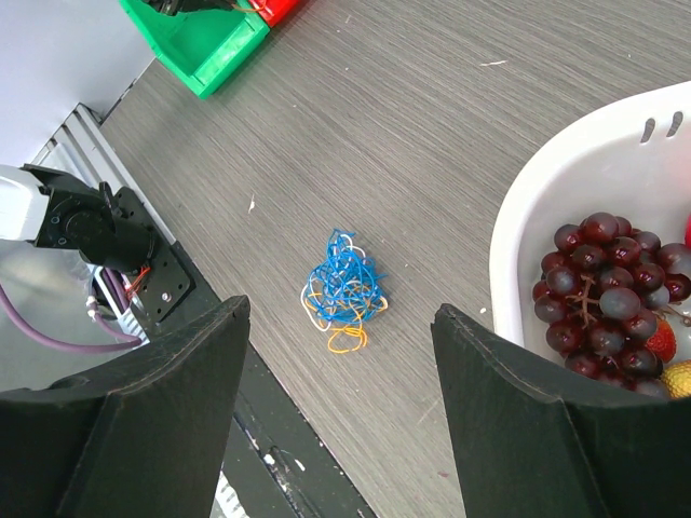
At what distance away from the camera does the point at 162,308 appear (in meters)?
0.495

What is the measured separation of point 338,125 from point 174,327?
11.69 inches

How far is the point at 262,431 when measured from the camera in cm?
41.9

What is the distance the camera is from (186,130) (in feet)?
1.829

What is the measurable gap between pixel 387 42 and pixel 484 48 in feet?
0.351

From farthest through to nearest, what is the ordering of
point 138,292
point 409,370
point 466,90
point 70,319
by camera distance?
1. point 70,319
2. point 138,292
3. point 466,90
4. point 409,370

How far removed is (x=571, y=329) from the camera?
270 millimetres

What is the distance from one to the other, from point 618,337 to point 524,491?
22.3 cm

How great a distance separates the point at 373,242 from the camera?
0.417 meters

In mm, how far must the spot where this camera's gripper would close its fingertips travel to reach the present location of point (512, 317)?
116

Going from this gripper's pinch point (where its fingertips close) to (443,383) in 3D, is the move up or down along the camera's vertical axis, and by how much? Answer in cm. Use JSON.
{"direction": "down", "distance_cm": 2.2}

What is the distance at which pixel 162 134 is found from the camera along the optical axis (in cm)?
57.4

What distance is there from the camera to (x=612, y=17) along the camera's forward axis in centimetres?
37.3

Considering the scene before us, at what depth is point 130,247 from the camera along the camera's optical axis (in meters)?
0.483

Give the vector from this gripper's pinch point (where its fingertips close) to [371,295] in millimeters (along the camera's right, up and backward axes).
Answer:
(25, -15, -236)

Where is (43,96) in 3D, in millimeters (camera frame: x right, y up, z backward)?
(-457, 244, -629)

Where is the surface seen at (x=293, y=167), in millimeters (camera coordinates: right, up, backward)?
(-61, 102, -475)

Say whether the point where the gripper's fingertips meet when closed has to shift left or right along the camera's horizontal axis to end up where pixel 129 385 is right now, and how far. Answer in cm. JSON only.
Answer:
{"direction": "left", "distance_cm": 3.5}

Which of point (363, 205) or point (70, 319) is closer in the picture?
point (363, 205)

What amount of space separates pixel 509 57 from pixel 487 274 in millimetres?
213

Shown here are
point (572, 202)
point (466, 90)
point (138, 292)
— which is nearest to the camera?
point (572, 202)

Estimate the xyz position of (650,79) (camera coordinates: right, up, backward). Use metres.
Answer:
(0.254, 0.150, -0.350)

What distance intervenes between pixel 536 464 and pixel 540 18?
0.448 metres

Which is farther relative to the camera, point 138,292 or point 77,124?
point 77,124

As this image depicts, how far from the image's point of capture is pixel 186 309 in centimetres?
49.0

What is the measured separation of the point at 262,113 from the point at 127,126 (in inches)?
9.33
